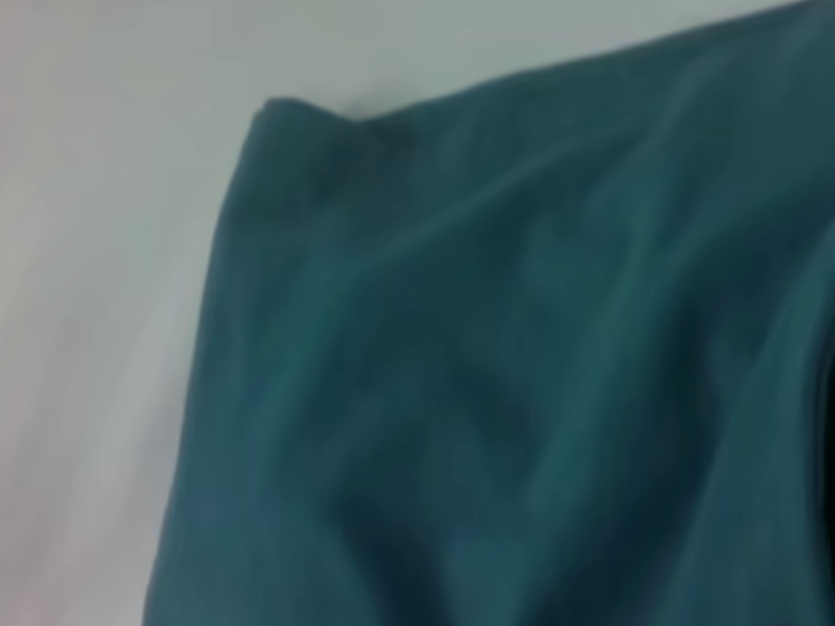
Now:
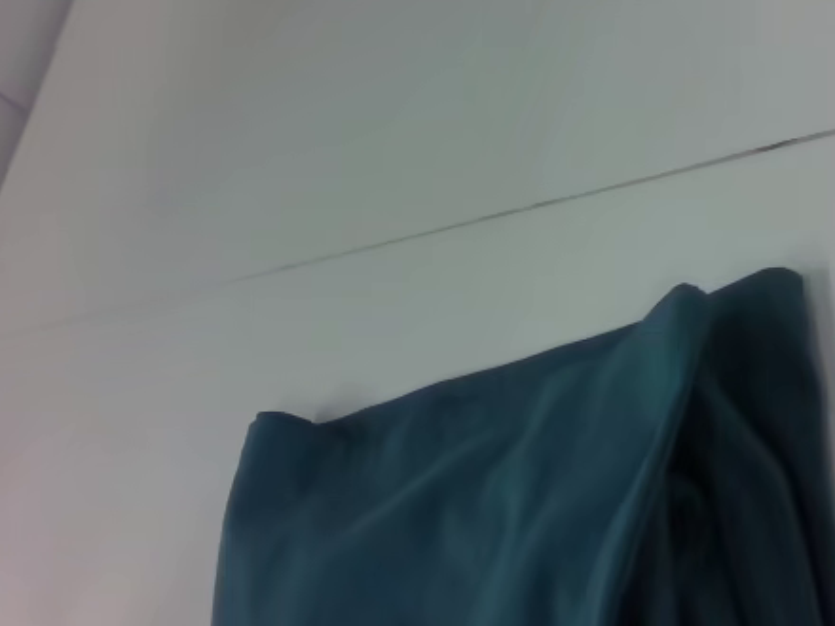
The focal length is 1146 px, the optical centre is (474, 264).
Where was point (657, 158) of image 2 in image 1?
out of view
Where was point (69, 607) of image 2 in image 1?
[20, 323]
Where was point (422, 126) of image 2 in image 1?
out of view
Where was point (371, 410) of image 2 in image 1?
[421, 106]
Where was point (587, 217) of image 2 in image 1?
out of view
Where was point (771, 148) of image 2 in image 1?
out of view
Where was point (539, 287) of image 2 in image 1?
out of view
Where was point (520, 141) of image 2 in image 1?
out of view
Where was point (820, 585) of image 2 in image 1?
out of view
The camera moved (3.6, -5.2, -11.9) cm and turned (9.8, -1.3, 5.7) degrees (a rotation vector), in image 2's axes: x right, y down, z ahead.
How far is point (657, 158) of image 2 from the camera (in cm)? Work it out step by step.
In image 1: out of view, so can't triangulate
Depth ≈ 48.3 cm
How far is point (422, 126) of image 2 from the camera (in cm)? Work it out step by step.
In image 1: out of view, so can't triangulate
Depth ≈ 60.6 cm
